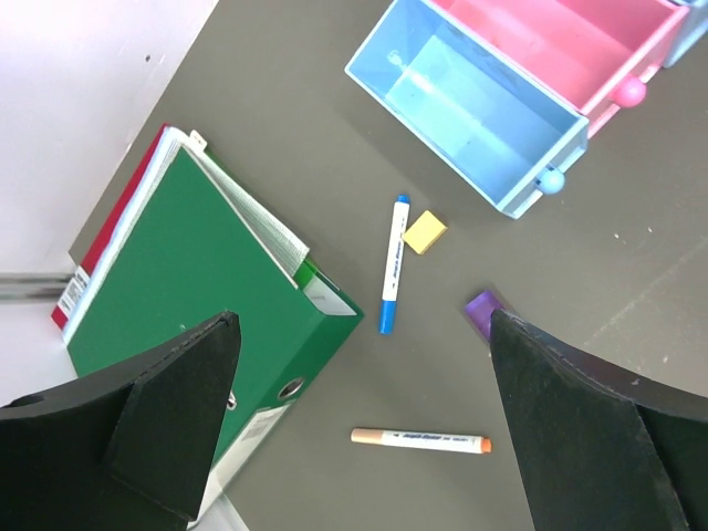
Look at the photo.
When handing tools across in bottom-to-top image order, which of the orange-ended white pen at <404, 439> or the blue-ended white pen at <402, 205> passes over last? the blue-ended white pen
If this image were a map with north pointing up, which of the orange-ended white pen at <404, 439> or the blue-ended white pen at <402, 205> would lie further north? the blue-ended white pen
